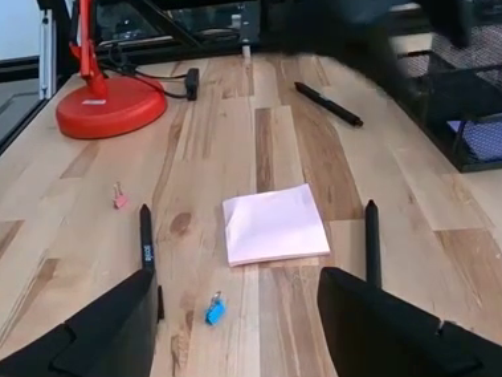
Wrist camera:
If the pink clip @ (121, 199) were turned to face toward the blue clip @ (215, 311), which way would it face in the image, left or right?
right
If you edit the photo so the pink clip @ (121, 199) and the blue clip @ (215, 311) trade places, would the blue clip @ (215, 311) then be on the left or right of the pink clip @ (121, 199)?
left
